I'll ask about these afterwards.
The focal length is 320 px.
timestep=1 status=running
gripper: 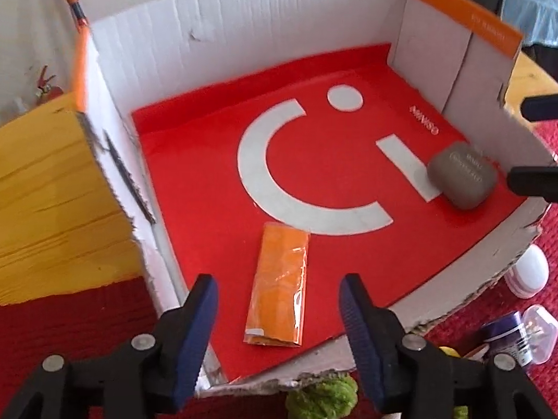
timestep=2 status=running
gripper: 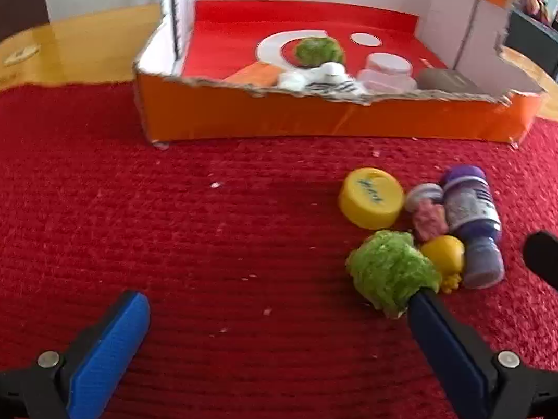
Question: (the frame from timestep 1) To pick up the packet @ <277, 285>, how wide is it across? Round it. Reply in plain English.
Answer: Looks like 1 inch.

